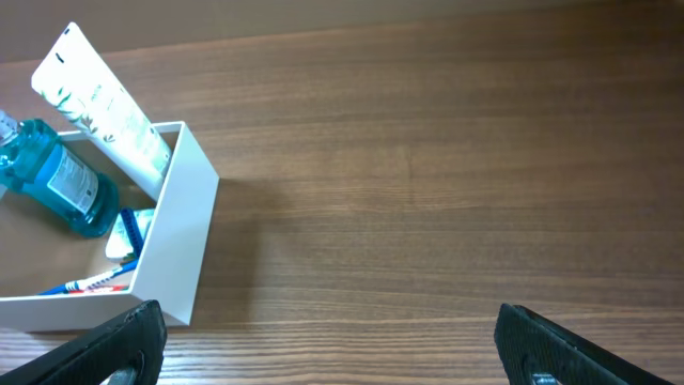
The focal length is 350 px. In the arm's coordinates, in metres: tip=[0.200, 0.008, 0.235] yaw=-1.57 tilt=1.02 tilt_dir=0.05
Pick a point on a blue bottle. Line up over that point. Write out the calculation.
Blue bottle: at (44, 171)
Where the gripper would land: below the picture
Gap right in the picture ≈ -0.301 m
Gap up in the picture ≈ 0.178 m
Picture right, in the arm's axes = (cos(yaw), sin(yaw)) = (cos(-1.57), sin(-1.57)) = (0.001, -1.000)
Picture up, in the arm's axes = (-sin(yaw), cos(yaw)) = (1.000, 0.001)
Move = gap right * picture right + gap up * picture up = -0.301 * (0.001, -1.000) + 0.178 * (1.000, 0.001) = (0.178, 0.301) m
Target = tip + move = (0.200, 0.008) + (0.178, 0.301) = (0.378, 0.309) m
Length of the move = sqrt(0.178^2 + 0.301^2) = 0.350 m
Already lined up (within 0.02 m)? 0.350 >= 0.02, so no
